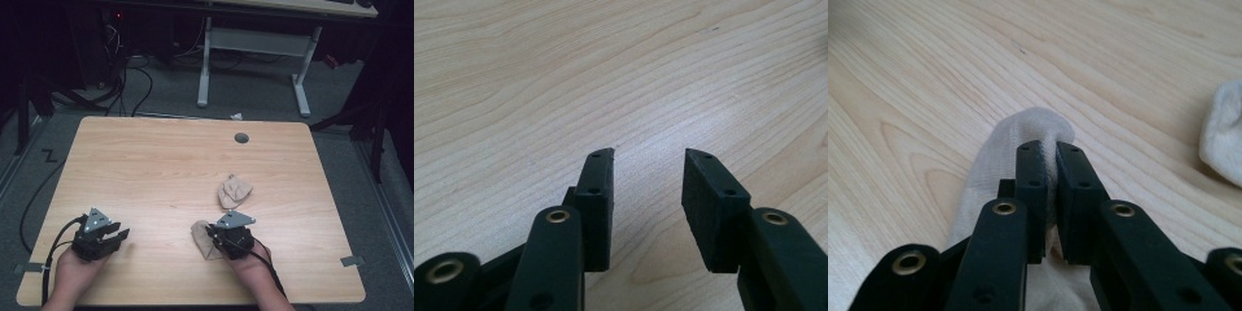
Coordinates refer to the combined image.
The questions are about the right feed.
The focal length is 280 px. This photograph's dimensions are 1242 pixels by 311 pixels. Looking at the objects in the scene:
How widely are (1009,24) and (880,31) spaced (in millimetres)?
99

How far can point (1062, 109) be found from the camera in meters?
0.178

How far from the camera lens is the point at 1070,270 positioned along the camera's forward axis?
0.126m

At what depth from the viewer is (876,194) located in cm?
13.8

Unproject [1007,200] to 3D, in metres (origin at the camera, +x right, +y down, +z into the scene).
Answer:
(-0.007, 0.012, 0.074)

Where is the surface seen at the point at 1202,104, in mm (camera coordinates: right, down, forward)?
(110, -34, 188)

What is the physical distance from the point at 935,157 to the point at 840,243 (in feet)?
0.196

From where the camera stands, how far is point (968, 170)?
15.1 centimetres

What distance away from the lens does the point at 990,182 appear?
0.124m

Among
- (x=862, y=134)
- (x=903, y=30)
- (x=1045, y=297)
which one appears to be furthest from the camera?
(x=903, y=30)

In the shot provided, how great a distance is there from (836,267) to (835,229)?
0.058ft

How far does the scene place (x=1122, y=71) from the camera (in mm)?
200

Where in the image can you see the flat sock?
(1009, 170)

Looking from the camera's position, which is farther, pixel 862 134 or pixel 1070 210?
pixel 862 134

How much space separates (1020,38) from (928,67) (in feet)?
0.235

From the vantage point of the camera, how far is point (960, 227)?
111mm

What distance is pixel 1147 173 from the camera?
15.8cm

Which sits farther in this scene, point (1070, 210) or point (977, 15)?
point (977, 15)
